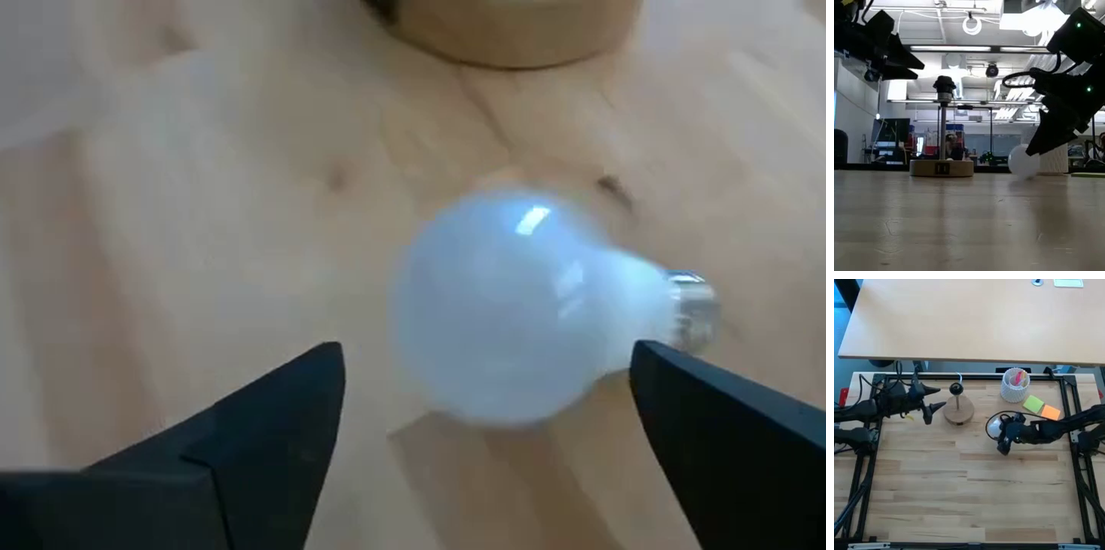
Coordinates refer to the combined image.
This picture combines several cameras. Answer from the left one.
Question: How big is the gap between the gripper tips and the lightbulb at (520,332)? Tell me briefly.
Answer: The lightbulb at (520,332) sits 20mm from the gripper's fingertips.

